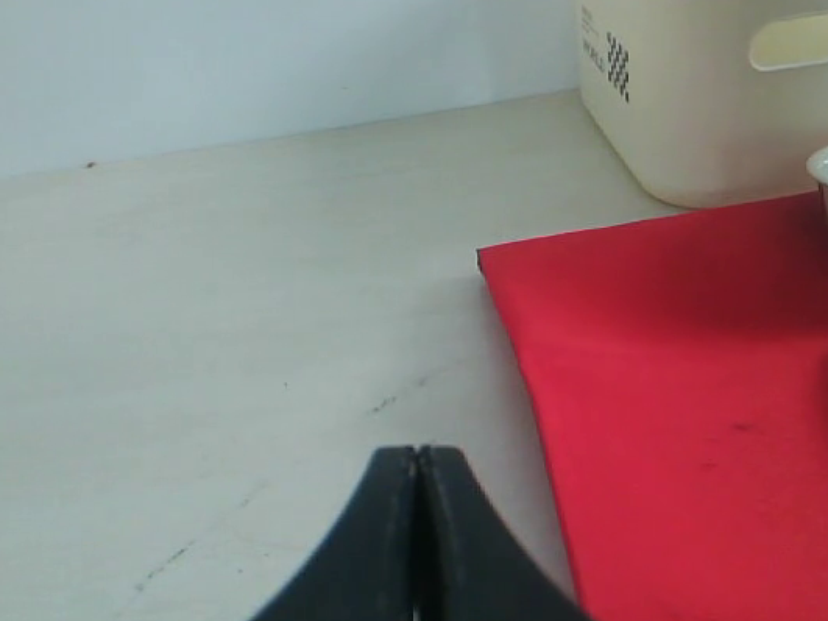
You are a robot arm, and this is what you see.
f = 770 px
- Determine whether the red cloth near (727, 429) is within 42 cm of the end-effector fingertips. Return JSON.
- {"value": true}
